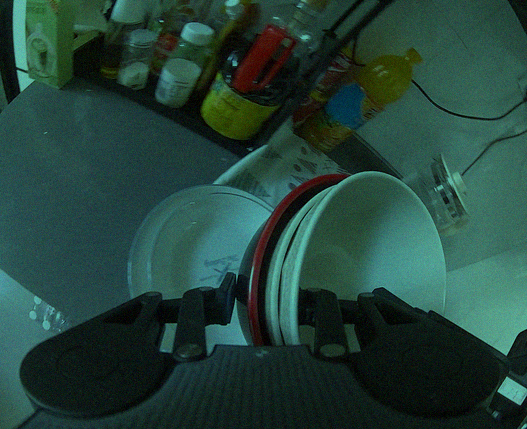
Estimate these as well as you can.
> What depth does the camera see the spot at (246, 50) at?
~24.2 centimetres
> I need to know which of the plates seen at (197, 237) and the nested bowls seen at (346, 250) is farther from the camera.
The plates
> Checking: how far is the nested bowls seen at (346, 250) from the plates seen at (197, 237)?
~16.3 centimetres
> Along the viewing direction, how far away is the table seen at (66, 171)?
~22.6 centimetres
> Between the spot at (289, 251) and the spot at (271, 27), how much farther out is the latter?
~8.9 centimetres
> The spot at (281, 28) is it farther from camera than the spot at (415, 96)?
No
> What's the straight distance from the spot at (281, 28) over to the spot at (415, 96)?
~34.1 centimetres
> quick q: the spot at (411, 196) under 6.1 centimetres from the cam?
No
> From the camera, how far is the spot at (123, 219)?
~25.0 centimetres
